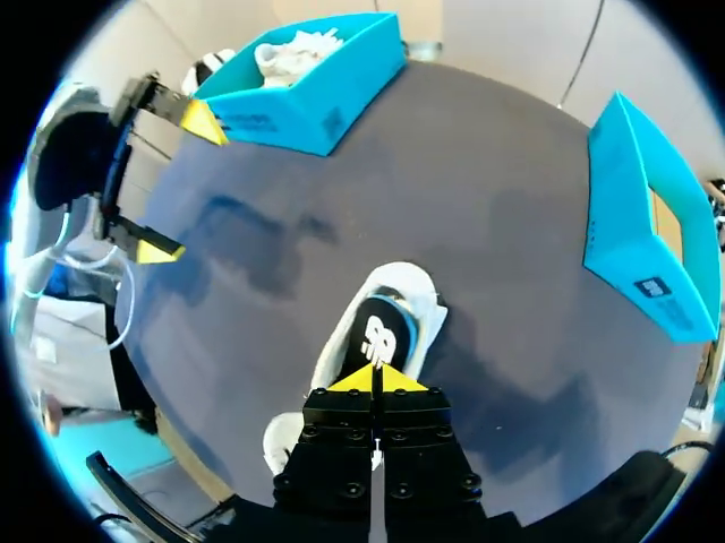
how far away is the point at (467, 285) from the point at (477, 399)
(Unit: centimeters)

13.9 centimeters

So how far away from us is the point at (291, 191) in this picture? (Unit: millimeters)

328 millimeters

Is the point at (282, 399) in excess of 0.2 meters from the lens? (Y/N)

Y

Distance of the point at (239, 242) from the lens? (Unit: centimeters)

33.0 centimeters

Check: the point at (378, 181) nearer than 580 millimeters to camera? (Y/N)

Y

